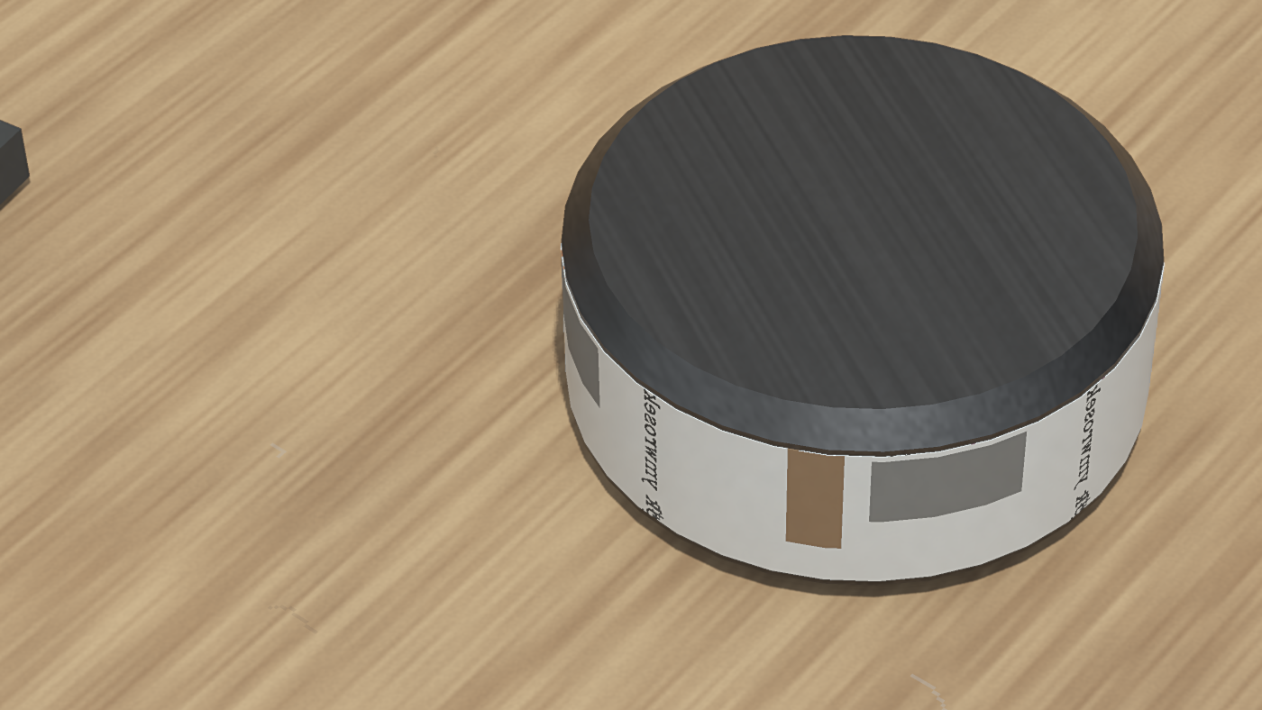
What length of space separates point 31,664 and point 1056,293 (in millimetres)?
150

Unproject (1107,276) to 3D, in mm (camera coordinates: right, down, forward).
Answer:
(66, -11, 499)

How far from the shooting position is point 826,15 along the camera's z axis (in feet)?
1.949

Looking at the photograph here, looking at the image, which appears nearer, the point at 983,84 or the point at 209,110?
the point at 983,84

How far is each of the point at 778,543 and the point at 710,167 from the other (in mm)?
57

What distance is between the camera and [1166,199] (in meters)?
0.562

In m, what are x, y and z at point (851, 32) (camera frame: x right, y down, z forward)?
(0.036, -0.053, 0.591)

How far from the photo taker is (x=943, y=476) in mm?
487

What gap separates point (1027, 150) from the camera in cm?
51.8

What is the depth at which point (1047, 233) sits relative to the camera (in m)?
0.506

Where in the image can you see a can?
(860, 308)

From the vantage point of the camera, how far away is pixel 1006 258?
1.648 ft

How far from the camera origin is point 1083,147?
1.700ft

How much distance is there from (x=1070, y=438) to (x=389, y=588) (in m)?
0.097

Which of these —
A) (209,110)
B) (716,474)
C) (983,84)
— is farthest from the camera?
(209,110)

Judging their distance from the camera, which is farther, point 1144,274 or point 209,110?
point 209,110

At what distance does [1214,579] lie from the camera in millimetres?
507
